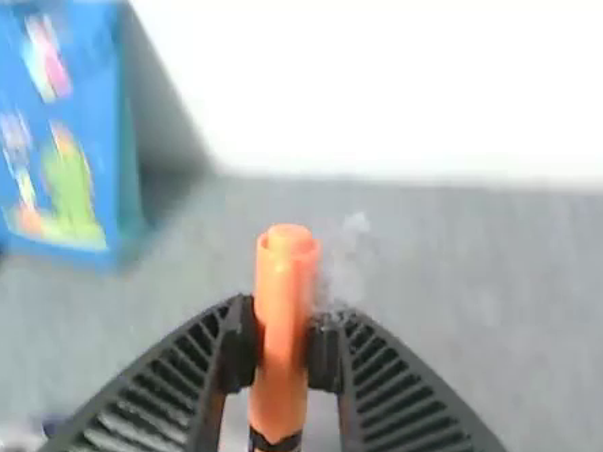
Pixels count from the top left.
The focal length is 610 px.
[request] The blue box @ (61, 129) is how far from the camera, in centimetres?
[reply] 65.9 centimetres
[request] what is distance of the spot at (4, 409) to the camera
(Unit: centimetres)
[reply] 58.0 centimetres
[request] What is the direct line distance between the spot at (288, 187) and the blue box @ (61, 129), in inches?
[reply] 9.8 inches
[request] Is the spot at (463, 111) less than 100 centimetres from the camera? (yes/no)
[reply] yes
